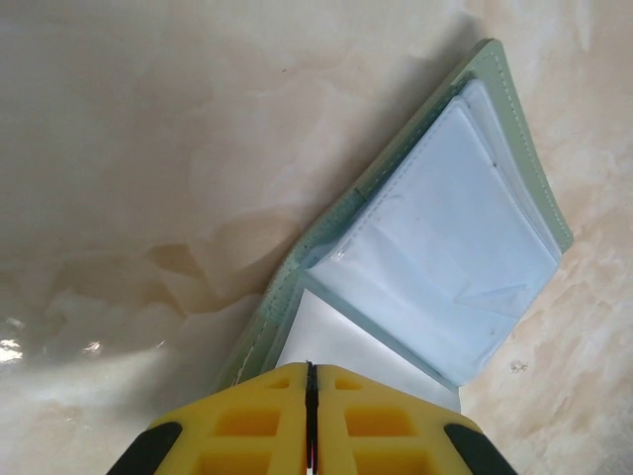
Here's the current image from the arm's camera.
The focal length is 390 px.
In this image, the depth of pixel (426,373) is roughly 0.14 metres.
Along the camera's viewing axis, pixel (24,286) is 0.08 metres out.
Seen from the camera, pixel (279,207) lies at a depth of 0.10 metres.
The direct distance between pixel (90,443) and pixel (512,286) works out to 0.14 metres.
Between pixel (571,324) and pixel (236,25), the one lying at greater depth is pixel (571,324).
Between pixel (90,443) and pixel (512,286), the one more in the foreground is pixel (90,443).
